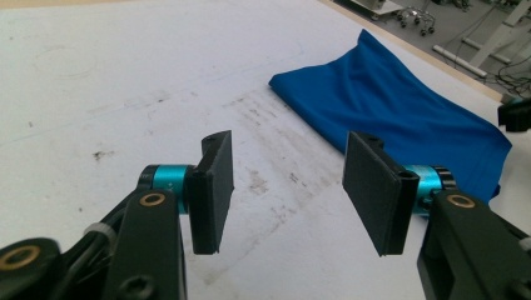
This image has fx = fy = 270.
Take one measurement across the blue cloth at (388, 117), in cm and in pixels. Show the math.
Actual size ≈ 22.2 cm
Opposite edges: (319, 66), (493, 194)
Size in pixels = √((493 − 319)² + (194 − 66)²) = 216 px
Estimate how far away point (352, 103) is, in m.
0.305
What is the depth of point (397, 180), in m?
0.075
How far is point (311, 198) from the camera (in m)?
0.210
